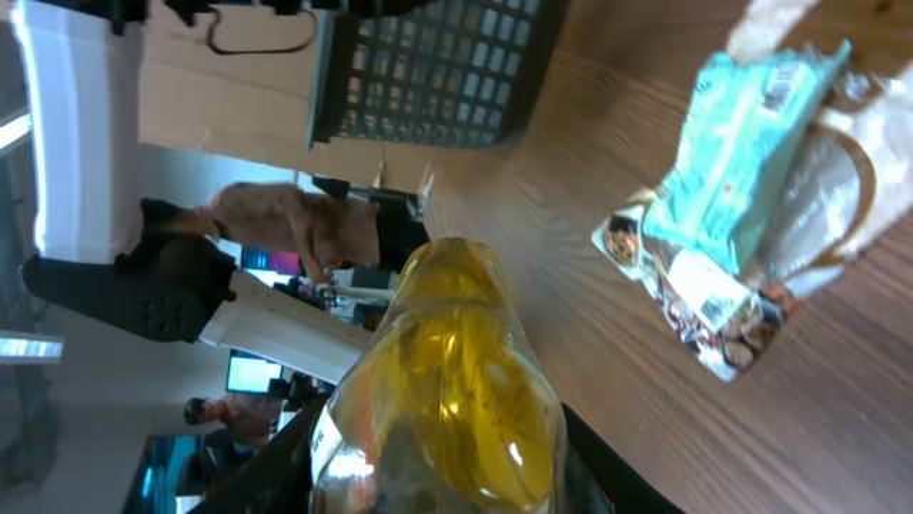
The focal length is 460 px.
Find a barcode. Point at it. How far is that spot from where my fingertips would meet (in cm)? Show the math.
Where the fingertips would meet: pixel (451, 424), depth ≈ 9.5 cm
Barcode: pixel (778, 92), depth ≈ 25.4 cm
Ahead = object depth - fingertip depth = 25.4 - 9.5 = 15.9 cm
Right of the fingertips ≈ 18.1 cm
Down from the fingertips ≈ -12.5 cm
Straight-line distance = √(ahead² + right² + down²) = √(15.9² + 18.1² + (-12.5)²) = 27.1 cm
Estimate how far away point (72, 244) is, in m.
0.355
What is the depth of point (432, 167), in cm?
106.4
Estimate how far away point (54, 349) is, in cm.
420.6
